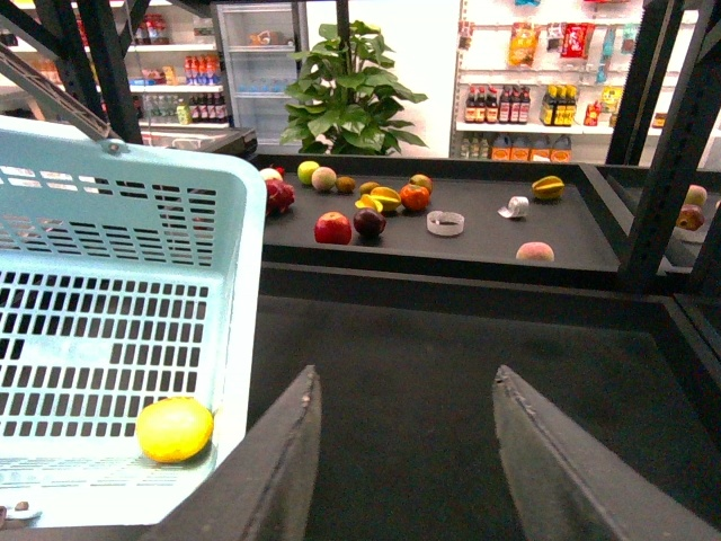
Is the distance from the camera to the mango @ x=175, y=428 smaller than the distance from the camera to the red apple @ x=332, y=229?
Yes.
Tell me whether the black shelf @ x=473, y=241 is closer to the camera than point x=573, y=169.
Yes.
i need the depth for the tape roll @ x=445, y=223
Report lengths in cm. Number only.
118.1
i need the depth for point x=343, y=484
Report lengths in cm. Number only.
56.0
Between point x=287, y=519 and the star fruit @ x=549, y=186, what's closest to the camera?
point x=287, y=519
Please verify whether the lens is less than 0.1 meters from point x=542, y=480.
Yes.
